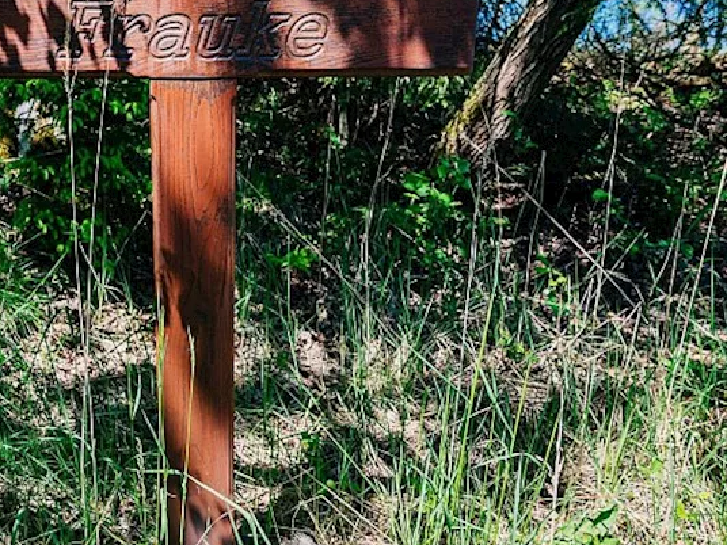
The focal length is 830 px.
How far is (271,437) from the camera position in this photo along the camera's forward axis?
2426 mm

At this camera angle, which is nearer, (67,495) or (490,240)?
(67,495)

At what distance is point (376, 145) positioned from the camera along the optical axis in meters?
4.09

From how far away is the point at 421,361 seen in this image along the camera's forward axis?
251 cm

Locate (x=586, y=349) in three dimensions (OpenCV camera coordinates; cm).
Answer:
(67, 24, 283)

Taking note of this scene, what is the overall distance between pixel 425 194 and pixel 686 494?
5.03 feet

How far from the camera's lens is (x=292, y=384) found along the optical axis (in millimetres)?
2778

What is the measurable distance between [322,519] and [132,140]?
167cm

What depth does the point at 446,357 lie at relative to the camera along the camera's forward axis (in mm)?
2522

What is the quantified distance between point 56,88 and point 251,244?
978mm

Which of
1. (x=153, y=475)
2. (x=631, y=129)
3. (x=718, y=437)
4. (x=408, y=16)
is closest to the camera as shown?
(x=408, y=16)

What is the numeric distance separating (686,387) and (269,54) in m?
1.67

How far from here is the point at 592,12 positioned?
347 centimetres

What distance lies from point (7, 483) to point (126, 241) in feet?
4.09

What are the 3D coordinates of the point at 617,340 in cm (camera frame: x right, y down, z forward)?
(69, 19, 257)

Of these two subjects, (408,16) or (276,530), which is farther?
(276,530)

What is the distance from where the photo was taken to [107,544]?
6.24 ft

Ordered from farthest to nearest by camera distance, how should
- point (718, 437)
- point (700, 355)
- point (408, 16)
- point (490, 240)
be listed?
point (490, 240)
point (700, 355)
point (718, 437)
point (408, 16)

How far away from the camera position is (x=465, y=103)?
3793mm

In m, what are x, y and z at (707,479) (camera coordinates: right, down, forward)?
(0.84, 0.52, 2.33)

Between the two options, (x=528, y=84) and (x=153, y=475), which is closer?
(x=153, y=475)

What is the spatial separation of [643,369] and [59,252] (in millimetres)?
2076

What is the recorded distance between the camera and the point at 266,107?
3.90 m
